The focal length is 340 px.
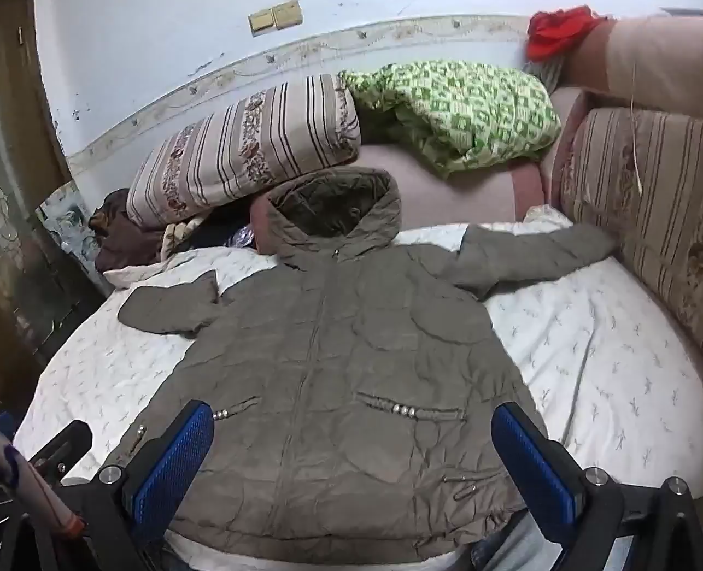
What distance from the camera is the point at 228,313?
0.618 metres

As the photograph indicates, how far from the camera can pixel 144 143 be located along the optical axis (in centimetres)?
104.5

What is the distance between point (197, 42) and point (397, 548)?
137.6cm

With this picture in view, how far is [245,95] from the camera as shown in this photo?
954 mm

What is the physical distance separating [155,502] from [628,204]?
76.3cm

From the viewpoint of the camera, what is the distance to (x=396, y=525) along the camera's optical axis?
9.59 inches

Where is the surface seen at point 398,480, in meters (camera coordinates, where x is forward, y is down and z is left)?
(0.285, 0.189, -0.045)

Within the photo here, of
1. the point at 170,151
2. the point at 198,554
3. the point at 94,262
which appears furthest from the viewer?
the point at 94,262

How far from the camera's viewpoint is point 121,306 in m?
0.814

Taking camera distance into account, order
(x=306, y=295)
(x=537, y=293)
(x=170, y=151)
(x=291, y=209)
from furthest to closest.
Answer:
(x=170, y=151)
(x=291, y=209)
(x=306, y=295)
(x=537, y=293)

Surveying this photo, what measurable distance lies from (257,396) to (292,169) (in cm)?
61.6

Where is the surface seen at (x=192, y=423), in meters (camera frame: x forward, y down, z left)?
(0.091, 0.043, 0.050)

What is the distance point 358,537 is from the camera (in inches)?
9.46

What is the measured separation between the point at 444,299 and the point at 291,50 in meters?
0.920

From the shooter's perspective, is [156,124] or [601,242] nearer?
[601,242]

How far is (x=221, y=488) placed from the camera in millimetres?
302

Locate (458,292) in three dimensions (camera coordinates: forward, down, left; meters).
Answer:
(0.512, 0.009, -0.169)

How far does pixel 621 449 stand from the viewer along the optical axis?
242 millimetres

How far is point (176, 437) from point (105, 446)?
521 millimetres

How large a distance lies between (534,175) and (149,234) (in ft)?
3.674

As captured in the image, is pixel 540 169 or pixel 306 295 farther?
pixel 540 169

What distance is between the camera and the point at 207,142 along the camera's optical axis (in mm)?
875

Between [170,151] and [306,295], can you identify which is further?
[170,151]
